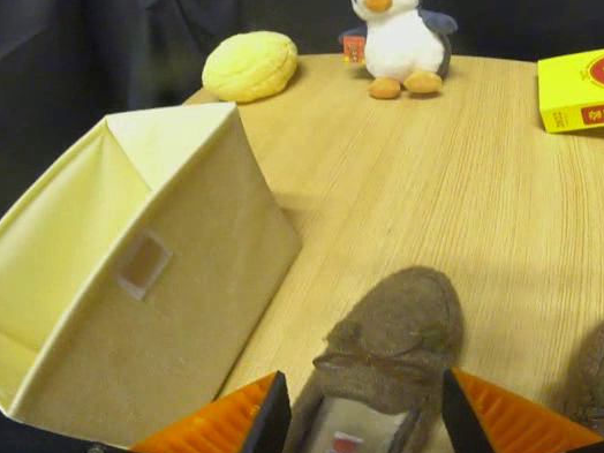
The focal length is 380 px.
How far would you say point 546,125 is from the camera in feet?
1.196

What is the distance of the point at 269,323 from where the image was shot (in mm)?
321

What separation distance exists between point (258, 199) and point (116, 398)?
0.193 m

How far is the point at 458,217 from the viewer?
33.1 centimetres

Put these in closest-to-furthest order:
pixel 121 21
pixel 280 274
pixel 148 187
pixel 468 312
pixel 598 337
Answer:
pixel 598 337 < pixel 468 312 < pixel 280 274 < pixel 148 187 < pixel 121 21

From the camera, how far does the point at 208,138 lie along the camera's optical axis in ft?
0.749

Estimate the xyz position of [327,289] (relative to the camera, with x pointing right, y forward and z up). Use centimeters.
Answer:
(2.2, 32.5, -6.3)

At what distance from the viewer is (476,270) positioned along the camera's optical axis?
28.8cm

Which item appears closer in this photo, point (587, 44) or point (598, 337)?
point (598, 337)

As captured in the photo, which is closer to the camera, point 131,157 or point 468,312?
point 468,312

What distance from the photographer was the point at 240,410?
0.377 ft

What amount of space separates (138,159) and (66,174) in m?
0.084

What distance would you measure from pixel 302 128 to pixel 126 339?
0.412 meters

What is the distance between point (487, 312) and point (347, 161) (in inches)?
10.17

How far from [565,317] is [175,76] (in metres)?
1.161

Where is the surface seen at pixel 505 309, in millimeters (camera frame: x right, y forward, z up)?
(154, 255, -75)

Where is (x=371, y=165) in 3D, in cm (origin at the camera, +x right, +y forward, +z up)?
(7.8, 41.9, 8.0)

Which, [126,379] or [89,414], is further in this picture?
[126,379]

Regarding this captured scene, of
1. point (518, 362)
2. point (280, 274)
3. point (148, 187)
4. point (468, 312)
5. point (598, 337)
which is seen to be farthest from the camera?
point (148, 187)

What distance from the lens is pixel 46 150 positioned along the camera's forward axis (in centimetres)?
83.6

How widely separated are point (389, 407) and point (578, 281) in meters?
0.197

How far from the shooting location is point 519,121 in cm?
40.0

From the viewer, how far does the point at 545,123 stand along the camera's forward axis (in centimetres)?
36.5
